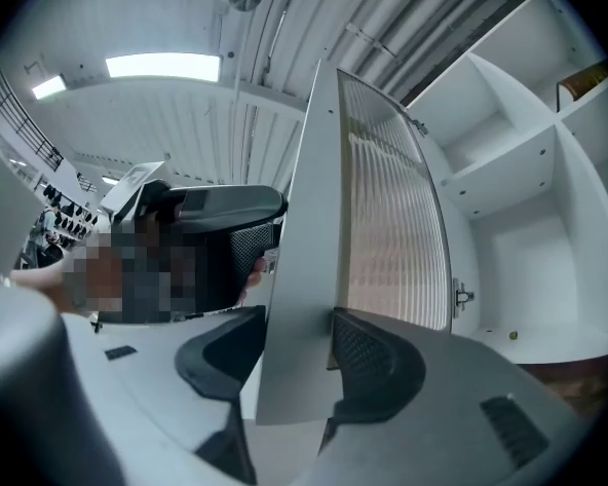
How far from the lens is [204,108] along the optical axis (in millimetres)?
1130

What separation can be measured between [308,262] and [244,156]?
2.227 m

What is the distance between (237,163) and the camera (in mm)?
1966

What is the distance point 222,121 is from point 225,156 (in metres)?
0.572

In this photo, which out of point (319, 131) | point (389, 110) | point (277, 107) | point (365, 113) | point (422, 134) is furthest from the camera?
point (277, 107)

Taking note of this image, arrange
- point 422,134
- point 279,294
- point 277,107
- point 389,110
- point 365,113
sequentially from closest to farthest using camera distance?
point 279,294
point 365,113
point 389,110
point 422,134
point 277,107

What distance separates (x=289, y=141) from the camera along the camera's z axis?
155.6 centimetres

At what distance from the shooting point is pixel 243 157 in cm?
185.1

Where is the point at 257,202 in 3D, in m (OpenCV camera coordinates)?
(-0.033, -0.028, 0.104)

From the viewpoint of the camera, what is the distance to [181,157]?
6.024ft

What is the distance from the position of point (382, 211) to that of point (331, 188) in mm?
61

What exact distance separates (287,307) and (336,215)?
0.253 feet

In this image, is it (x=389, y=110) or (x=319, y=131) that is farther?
(x=389, y=110)

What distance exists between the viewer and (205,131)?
1.418m

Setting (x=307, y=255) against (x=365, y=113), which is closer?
(x=307, y=255)

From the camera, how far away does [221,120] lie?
1.301 m

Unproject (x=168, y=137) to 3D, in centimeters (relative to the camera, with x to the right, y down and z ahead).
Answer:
(-184.9, -142.6, 143.3)

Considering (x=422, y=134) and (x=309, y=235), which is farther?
(x=422, y=134)

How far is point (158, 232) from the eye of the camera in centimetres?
9.8

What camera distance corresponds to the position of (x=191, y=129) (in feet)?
4.526

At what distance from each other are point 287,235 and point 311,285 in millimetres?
38

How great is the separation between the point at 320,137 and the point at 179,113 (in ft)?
7.307

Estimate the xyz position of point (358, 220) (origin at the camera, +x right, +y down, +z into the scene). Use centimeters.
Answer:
(4.9, -2.0, 13.2)
